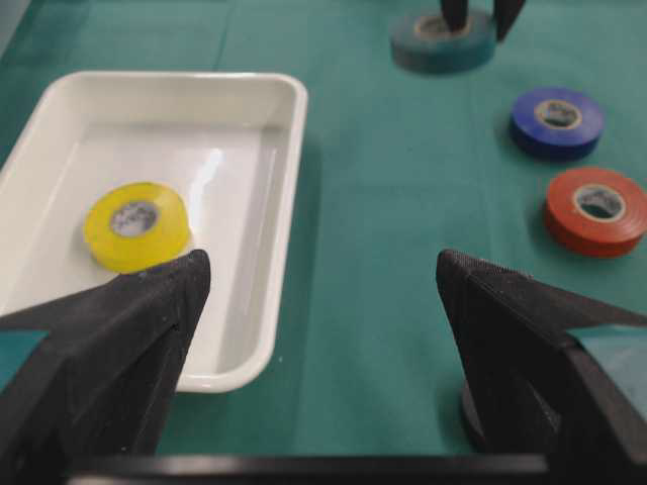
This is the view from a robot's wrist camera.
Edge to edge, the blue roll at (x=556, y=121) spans 7 centimetres.
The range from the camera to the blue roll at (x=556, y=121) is 55 centimetres.
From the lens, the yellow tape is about 48 centimetres away.
